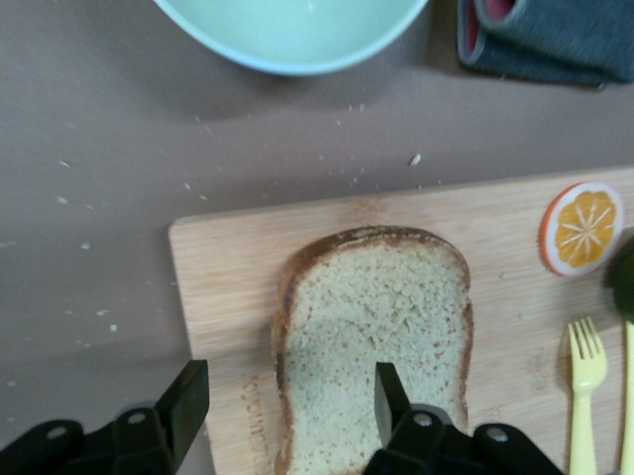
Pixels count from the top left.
Q: Using the camera on my hand, how far up or down is the cutting board located at (x=230, y=256) from where I point? No need to be exact.
A: Offset is 5 centimeters up.
Q: Using the camera on my hand, how far up or down is the orange slice located at (x=584, y=220) from where I point? No need to be exact.
A: Offset is 6 centimeters up.
Q: Does the cutting board located at (x=230, y=256) appear on the left or right relative to the tool tip?
A: Left, no doubt.
Q: How much lateral travel brings the tool tip in line with the yellow fork located at (x=586, y=346)? No need to be exact.
A: My estimate is 18 centimeters right.
Q: Based on this wrist cam shot, is the orange slice located at (x=584, y=220) left of where the TCP is now?
A: No
